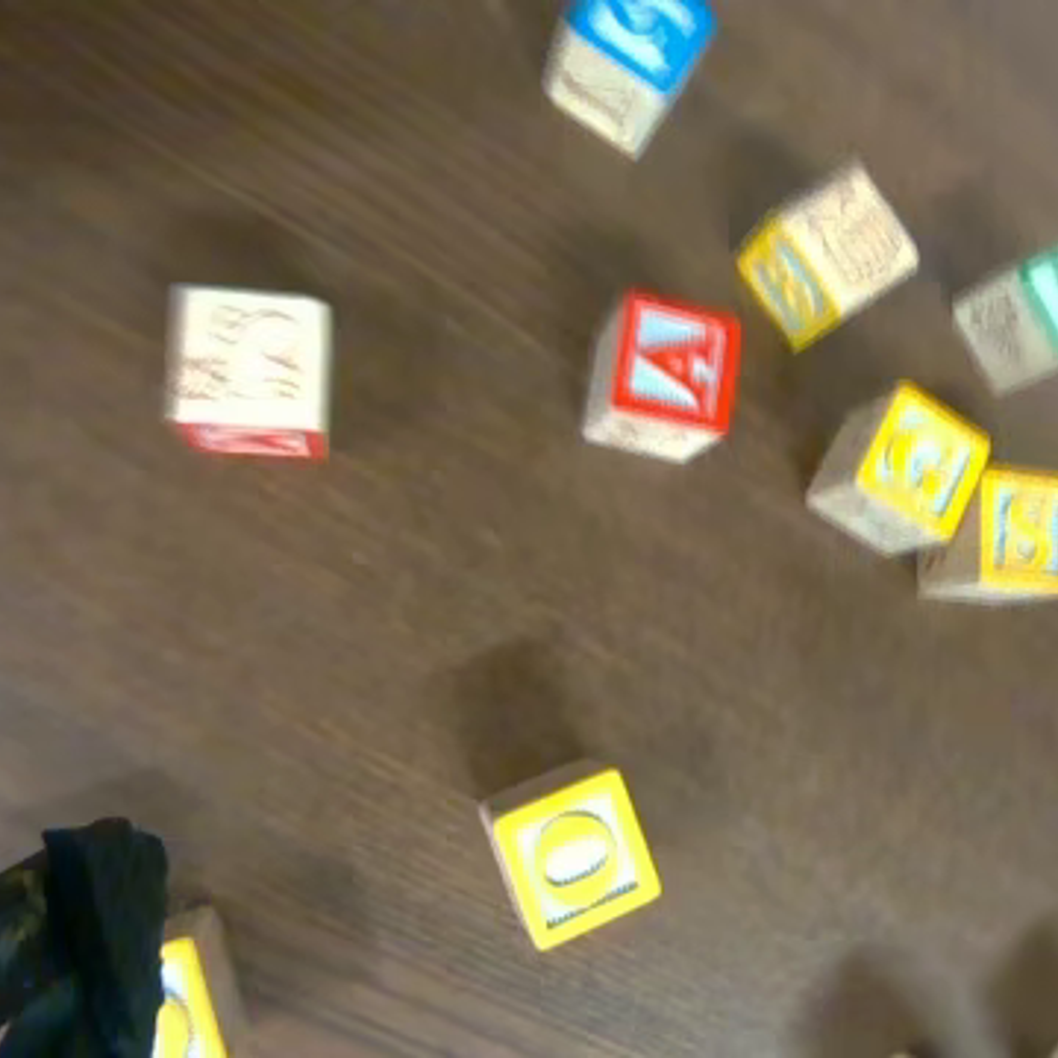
Side to side, the width of the cube at (827, 254) is about 0.04m.
Measured from the camera, the block at (254, 339) is 0.21m away.
Relative to the camera, the cube at (827, 254) sits at a depth of 0.25m.
